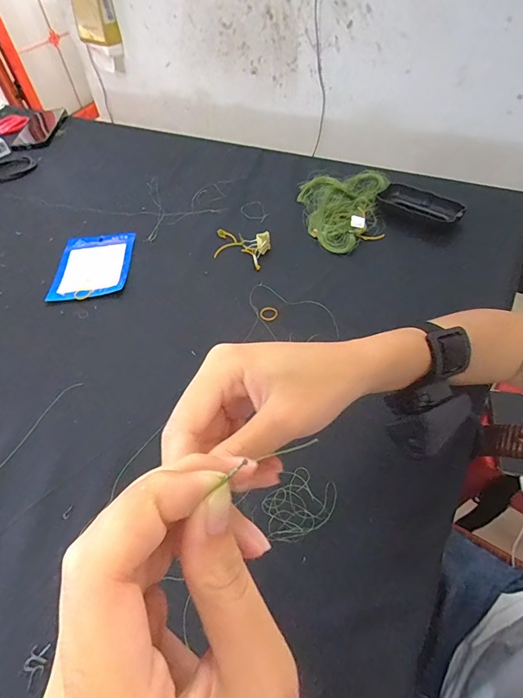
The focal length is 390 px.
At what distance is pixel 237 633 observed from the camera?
10.3cm

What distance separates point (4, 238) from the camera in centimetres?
59.5

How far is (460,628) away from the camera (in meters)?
0.443

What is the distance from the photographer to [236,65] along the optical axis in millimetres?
1263

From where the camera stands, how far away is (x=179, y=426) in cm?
17.4

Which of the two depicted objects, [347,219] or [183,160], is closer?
[347,219]

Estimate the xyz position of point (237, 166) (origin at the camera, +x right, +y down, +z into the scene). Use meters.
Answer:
(-0.040, -0.298, 0.642)

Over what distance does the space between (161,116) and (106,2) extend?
36.0cm

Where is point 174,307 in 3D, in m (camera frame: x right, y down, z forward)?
(-0.105, -0.050, 0.474)

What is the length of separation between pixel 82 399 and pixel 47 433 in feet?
0.142

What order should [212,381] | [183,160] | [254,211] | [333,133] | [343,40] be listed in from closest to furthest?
[212,381] → [254,211] → [183,160] → [343,40] → [333,133]

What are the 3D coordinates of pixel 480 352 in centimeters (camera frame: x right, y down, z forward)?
(18.0, 0.3, 32.4)

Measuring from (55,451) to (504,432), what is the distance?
0.490 meters

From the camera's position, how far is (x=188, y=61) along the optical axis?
135.1 centimetres

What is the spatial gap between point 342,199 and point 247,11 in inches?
38.65

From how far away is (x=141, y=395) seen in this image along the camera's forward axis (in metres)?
0.395

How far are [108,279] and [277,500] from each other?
1.165 ft

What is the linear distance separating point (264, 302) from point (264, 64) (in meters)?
1.109

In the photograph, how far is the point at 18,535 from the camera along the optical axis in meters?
0.319

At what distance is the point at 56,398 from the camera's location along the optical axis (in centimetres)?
39.9

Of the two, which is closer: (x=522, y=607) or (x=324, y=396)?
(x=324, y=396)

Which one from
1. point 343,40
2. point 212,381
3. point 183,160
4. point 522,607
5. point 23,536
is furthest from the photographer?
point 343,40

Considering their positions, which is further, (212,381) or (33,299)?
(33,299)
